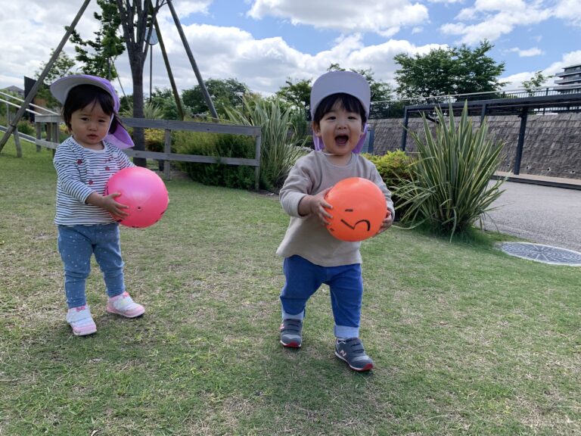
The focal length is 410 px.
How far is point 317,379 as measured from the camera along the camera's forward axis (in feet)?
6.57

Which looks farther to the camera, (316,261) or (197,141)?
(197,141)

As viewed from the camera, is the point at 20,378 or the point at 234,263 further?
the point at 234,263

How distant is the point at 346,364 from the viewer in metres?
2.15

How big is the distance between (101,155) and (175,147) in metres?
7.18

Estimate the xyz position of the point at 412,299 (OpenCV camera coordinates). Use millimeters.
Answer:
(925, 616, 3102)

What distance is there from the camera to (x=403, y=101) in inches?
1088

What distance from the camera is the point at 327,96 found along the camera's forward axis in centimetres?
208

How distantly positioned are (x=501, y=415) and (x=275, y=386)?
1.01m

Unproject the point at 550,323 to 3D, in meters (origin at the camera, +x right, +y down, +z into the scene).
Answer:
(1.77, 0.72, 2.80)

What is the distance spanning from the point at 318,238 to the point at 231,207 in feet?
13.3

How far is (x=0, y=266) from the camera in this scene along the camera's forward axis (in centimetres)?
308

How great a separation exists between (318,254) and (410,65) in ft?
142

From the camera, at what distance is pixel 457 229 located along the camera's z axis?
216 inches

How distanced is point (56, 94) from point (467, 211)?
4.81 m

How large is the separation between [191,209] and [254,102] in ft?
15.5

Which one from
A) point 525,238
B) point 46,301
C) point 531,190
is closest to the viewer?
point 46,301

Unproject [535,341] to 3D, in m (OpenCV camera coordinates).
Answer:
(1.51, 0.76, 2.53)

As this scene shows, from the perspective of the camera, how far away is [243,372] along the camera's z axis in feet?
6.57

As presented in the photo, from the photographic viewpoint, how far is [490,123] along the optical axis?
22531mm

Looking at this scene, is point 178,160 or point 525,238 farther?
point 178,160

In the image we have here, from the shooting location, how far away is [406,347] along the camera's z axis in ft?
7.78

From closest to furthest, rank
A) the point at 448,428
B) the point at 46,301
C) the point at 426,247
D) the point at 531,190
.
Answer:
the point at 448,428
the point at 46,301
the point at 426,247
the point at 531,190
